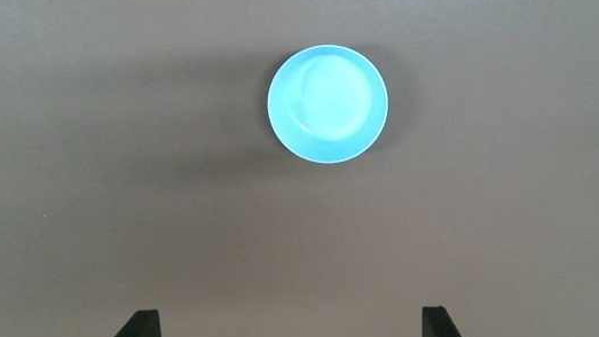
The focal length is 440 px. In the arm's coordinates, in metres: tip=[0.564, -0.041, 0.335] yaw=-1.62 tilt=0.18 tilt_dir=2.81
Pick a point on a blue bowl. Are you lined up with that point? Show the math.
Blue bowl: pixel (329, 103)
Spot straight below the gripper: (323, 119)
Offset right in the picture ≈ 0.006 m
Offset up in the picture ≈ 0.017 m
Picture right, in the arm's axes = (cos(yaw), sin(yaw)) = (cos(-1.62), sin(-1.62)) = (-0.049, -0.999)
Picture up, in the arm's axes = (-sin(yaw), cos(yaw)) = (0.999, -0.049)
Move = offset right * picture right + offset up * picture up = 0.006 * (-0.049, -0.999) + 0.017 * (0.999, -0.049) = (0.017, -0.007) m
Goal = tip + move = (0.564, -0.041) + (0.017, -0.007) = (0.581, -0.048) m
Distance to move = sqrt(0.017^2 + (-0.007)^2) = 0.018 m
Lined up (within 0.02 m)? 0.018 < 0.02, so yes
